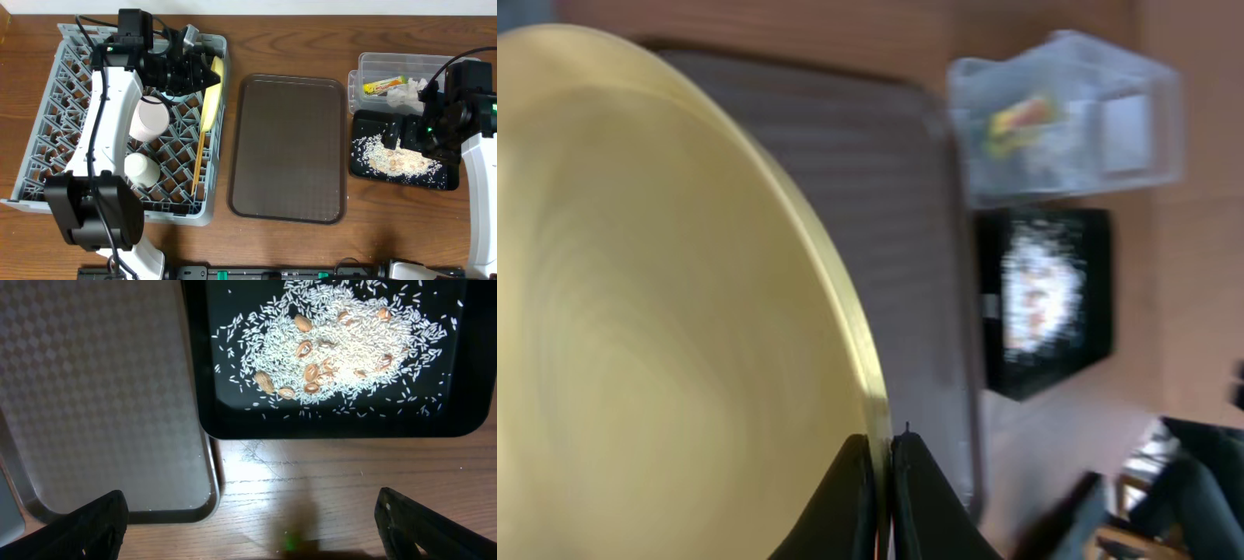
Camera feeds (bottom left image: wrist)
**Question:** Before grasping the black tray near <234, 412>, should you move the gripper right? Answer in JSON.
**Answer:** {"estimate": false}

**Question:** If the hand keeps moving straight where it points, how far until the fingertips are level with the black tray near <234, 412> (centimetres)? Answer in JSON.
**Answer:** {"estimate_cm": 20.2}

